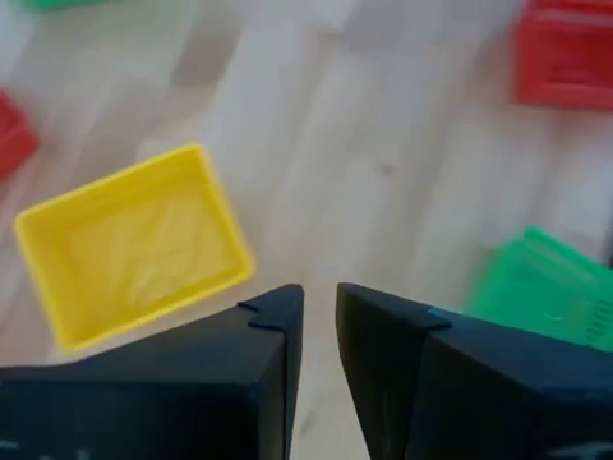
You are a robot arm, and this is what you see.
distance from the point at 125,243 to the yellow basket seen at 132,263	2.0 centimeters
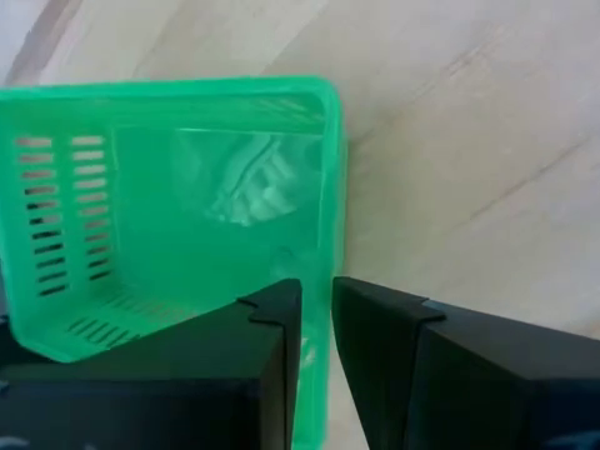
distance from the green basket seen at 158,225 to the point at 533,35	17.3 centimeters
